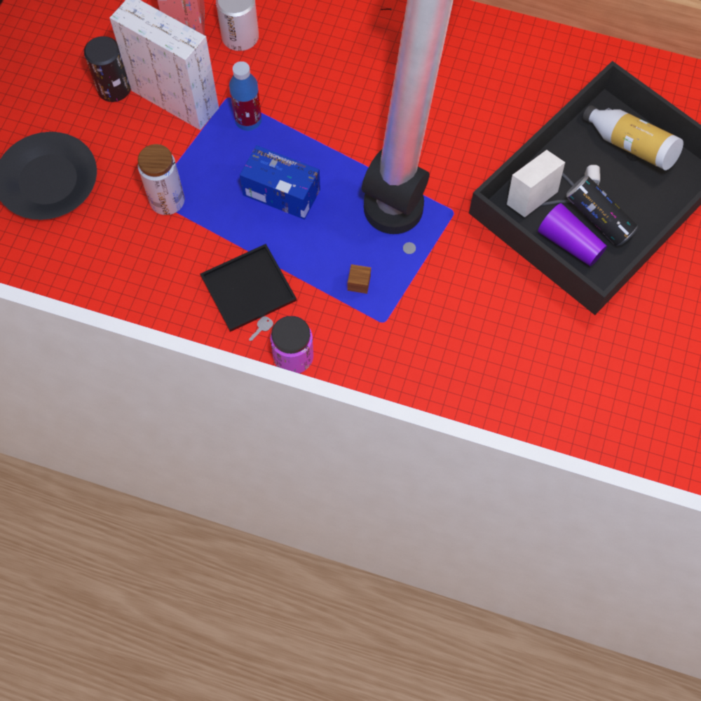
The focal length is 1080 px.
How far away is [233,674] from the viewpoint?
232.2cm

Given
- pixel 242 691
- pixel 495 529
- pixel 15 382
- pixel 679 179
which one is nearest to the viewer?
pixel 495 529

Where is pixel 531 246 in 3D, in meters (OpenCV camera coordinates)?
(0.320, -0.185, 1.912)

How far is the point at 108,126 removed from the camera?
2067 mm

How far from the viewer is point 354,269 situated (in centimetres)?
190.9

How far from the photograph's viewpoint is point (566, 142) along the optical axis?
2055 millimetres

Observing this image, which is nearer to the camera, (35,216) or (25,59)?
(35,216)

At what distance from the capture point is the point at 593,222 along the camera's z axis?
1942 mm

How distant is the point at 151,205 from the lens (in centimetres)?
197.6

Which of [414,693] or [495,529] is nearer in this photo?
[495,529]

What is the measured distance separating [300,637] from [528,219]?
1038 millimetres

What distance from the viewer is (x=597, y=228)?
1.983 m

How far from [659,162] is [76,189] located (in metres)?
1.071

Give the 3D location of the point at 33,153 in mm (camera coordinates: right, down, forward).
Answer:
(-597, -372, 2034)

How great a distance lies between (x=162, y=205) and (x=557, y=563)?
94.2 centimetres

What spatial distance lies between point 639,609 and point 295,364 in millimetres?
765

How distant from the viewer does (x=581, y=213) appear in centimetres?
199.5

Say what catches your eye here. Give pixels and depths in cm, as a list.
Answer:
- can (237, 23): 205.7 cm
- plate (46, 175): 202.0 cm
